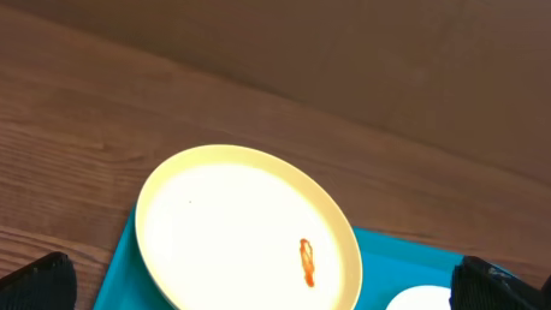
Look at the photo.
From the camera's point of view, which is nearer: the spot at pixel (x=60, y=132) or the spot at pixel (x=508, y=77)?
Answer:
spot at pixel (x=60, y=132)
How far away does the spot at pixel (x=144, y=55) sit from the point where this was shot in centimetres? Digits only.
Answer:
56.0
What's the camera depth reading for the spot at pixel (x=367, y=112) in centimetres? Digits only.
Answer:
65.4
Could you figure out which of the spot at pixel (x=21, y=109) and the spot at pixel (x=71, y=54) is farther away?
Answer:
spot at pixel (x=71, y=54)
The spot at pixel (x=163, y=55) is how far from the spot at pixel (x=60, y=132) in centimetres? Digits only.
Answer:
26.1
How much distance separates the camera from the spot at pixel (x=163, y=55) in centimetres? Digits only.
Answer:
58.4
